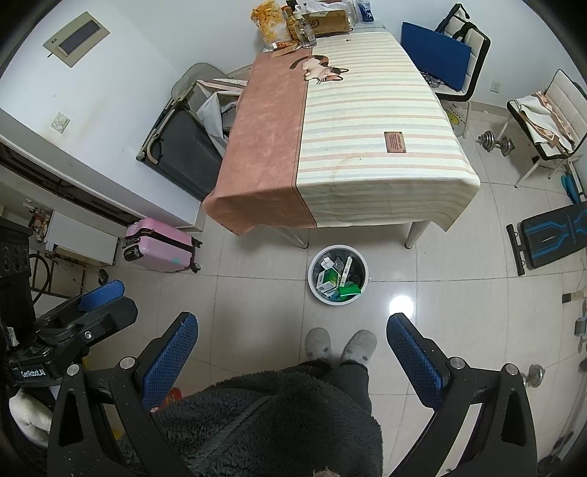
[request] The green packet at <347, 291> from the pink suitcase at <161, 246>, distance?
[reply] 104.1 centimeters
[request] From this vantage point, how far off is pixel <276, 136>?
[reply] 60.0 centimeters
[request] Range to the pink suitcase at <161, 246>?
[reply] 116.6 centimeters
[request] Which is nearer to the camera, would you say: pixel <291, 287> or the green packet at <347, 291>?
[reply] The green packet at <347, 291>
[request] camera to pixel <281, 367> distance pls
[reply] 109.7 centimeters
